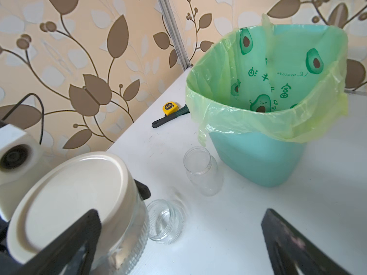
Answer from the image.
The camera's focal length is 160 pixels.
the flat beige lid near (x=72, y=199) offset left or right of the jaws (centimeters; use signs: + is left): 8.1
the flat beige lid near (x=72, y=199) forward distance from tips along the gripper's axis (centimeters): 2.4
